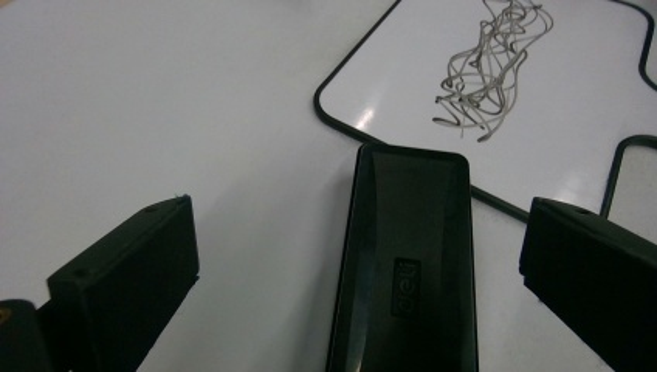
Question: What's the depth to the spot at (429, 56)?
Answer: 21.8 centimeters

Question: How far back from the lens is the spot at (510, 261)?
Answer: 15.5 centimeters

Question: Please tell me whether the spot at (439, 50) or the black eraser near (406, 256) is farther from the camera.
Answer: the spot at (439, 50)

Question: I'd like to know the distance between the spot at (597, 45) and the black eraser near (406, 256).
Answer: 21.2 centimeters

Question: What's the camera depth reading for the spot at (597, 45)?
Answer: 22.0 centimeters

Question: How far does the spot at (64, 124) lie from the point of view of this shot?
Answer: 19.8 centimeters

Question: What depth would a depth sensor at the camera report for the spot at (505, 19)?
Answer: 23.5 centimeters

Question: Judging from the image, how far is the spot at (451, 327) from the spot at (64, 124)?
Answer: 23.3 centimeters

